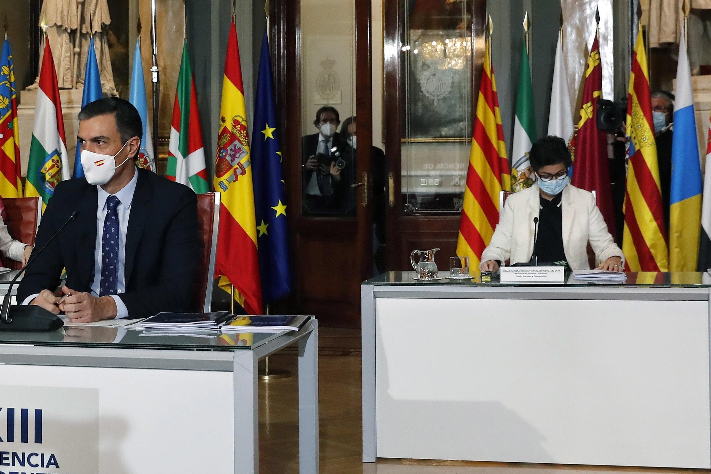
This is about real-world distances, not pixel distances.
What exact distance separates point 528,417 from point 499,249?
0.97 metres

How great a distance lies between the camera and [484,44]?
746cm

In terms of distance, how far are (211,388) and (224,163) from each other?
417cm

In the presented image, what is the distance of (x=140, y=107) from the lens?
6.70 metres

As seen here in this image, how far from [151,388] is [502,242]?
265 cm

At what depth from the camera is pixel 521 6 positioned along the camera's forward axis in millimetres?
7043

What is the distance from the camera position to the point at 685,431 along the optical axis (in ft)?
13.2

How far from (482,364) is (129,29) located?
4.45m

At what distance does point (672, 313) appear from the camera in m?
3.99

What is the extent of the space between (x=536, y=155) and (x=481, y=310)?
2.85ft

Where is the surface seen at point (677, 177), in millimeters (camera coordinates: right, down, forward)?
(1821, -341, 6261)

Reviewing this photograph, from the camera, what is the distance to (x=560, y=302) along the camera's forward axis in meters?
4.04

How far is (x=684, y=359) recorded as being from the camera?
399 cm

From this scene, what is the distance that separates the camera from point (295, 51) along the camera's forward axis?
7.88 meters

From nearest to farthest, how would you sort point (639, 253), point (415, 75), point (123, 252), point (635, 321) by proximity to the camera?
point (123, 252)
point (635, 321)
point (639, 253)
point (415, 75)

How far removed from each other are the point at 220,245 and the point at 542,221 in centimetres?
225

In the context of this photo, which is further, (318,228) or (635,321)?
(318,228)

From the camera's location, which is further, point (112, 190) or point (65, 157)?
point (65, 157)

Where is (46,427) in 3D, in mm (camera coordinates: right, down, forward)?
(-716, 443, 2497)

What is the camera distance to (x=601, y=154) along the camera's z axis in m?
6.37

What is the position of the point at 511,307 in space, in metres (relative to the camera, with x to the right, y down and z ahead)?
(0.58, 0.26, 4.07)

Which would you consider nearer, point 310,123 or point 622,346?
point 622,346

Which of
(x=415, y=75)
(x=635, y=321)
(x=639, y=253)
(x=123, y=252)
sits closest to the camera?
(x=123, y=252)
